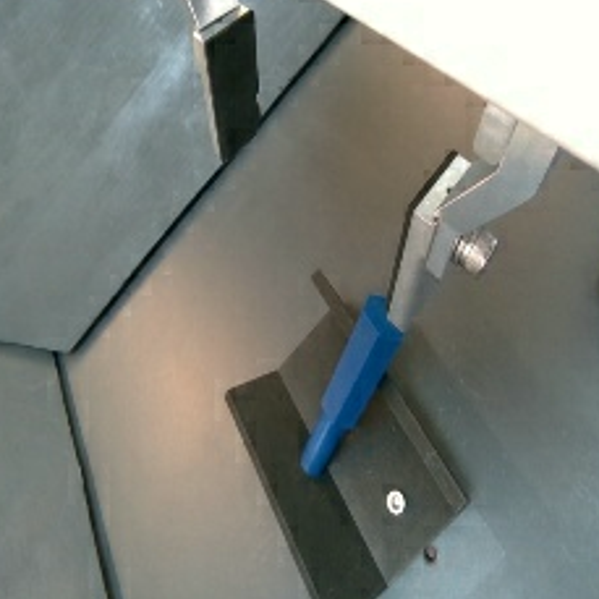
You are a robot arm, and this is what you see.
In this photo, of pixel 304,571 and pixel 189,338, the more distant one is pixel 189,338.
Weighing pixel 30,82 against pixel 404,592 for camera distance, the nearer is pixel 404,592.
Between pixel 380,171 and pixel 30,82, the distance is 0.286 metres.
